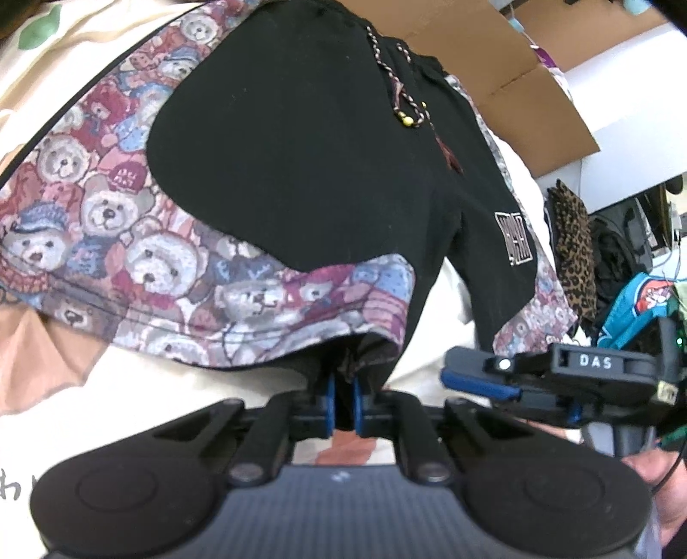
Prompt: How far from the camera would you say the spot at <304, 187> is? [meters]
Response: 0.216 m

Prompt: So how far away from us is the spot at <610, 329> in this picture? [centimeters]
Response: 58.5 cm

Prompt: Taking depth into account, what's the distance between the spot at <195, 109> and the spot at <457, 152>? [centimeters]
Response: 34.6 cm

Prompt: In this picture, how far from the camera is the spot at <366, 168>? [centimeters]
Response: 25.9 cm

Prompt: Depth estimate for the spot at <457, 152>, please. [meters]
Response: 0.392 m

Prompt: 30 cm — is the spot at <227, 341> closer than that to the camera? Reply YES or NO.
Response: YES

